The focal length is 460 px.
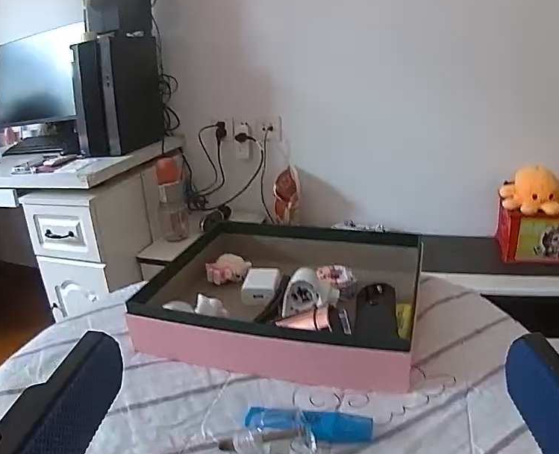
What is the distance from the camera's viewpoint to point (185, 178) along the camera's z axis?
1.64m

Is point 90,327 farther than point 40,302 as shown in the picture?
No

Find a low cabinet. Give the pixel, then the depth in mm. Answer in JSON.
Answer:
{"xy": [543, 293], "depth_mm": 1064}

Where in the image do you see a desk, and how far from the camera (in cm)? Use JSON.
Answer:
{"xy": [20, 173], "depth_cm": 125.7}

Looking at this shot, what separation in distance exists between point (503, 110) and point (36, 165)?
1.49 metres

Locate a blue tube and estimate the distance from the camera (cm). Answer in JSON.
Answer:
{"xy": [341, 426], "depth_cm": 32.7}

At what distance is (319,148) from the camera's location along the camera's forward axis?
58.84 inches

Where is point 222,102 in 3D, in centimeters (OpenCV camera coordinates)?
(-20.1, -42.5, 154.0)

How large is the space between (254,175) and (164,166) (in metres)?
0.34

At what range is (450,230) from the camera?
1.46 m

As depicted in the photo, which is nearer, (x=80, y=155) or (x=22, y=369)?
(x=22, y=369)

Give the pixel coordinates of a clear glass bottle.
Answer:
(278, 446)

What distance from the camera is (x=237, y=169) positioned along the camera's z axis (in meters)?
1.59

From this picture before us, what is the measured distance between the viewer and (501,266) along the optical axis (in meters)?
1.21

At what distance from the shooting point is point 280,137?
1.52 metres

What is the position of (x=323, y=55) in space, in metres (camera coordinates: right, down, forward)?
(0.135, -0.543, 1.389)

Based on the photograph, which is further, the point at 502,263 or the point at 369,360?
the point at 502,263

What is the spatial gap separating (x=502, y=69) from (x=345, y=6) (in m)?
0.53

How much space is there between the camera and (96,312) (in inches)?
20.69

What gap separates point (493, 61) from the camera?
1.24m

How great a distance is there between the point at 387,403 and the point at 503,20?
127.9cm
